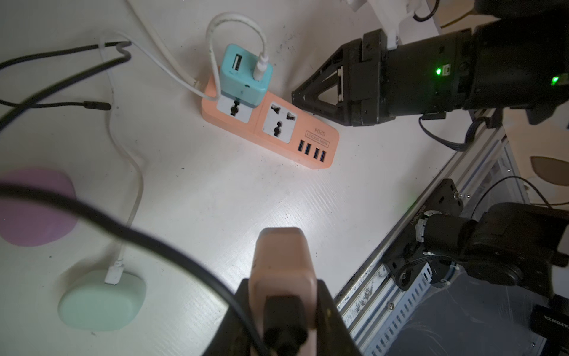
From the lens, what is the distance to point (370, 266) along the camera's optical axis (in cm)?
30.4

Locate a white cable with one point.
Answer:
(140, 185)

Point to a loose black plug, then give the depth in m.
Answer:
[98,105], 0.186 m

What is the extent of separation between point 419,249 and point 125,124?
0.427m

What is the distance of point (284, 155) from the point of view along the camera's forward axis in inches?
9.62

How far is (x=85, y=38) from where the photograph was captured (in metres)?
0.182

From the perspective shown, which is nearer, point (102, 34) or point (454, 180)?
point (102, 34)

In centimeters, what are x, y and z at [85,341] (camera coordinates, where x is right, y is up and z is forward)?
(-18.6, -14.4, 18.6)

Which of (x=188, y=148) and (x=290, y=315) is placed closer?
(x=290, y=315)

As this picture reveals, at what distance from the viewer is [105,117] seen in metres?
0.188

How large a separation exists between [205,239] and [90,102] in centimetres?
16.3

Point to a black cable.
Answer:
(138, 234)

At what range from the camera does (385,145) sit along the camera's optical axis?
313 mm

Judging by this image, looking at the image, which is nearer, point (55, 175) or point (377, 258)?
point (55, 175)

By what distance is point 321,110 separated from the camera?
0.734ft

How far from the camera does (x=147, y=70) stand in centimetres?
19.9

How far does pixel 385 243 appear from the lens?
317 mm

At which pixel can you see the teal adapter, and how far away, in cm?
(244, 76), 16.1 cm

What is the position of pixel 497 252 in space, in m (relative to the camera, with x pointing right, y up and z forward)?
(0.242, -0.079, 0.224)

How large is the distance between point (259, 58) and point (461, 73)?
15.3 centimetres

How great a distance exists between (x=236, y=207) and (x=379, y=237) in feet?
0.746

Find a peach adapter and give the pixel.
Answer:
(281,259)
